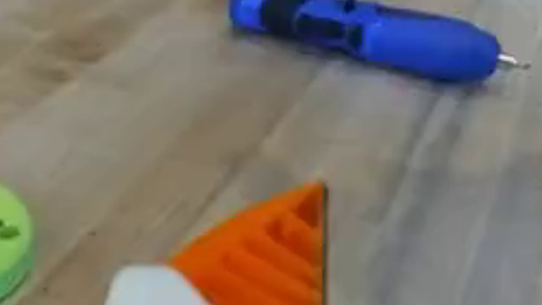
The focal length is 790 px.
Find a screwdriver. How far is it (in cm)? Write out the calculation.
Pixel: (366, 29)
Edges: (230, 5), (517, 64)
Span in pixels = √((517 - 230)² + (64 - 5)²) = 293 px
Actual span ≈ 24.1 cm
Distance from the camera = focal length × actual span / span in pixels = 790 × 24.1 / 293 = 65.0 cm
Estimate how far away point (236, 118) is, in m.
0.53
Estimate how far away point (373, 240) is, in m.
0.45
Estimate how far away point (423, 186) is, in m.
0.50
